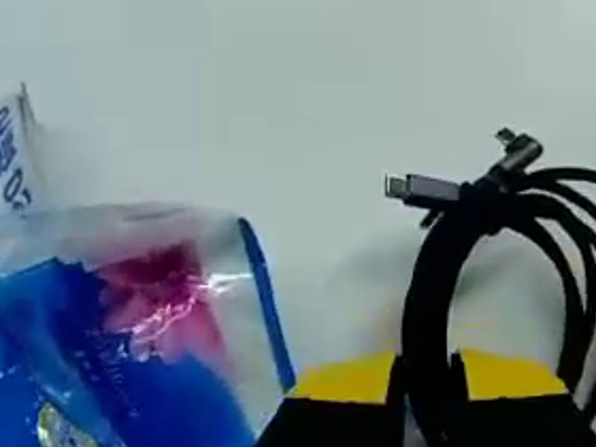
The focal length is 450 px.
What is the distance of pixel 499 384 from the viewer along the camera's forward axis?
0.272 ft

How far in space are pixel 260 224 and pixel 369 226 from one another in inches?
1.59

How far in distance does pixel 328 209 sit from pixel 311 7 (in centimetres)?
12.3

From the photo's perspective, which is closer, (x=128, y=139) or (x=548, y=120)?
(x=128, y=139)

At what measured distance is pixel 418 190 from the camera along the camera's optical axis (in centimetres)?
13.9

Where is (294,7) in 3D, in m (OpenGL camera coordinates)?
(-0.006, 0.112, -0.219)

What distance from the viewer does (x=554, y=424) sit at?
0.067 m

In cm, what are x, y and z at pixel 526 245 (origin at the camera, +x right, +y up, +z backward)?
(9.6, -1.2, -17.4)

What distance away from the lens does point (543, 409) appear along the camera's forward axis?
0.235 ft

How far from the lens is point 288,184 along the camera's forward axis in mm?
169

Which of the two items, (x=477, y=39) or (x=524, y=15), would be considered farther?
(x=524, y=15)

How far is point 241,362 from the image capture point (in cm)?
12.6

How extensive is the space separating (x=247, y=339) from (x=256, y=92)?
0.105 metres

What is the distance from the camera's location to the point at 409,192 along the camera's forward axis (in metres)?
0.139

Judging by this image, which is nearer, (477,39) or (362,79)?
(362,79)

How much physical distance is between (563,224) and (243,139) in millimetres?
128

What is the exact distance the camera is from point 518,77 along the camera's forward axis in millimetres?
230

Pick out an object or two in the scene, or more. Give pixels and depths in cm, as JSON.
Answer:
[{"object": "white table", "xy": [265, 9], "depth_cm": 21.4}]
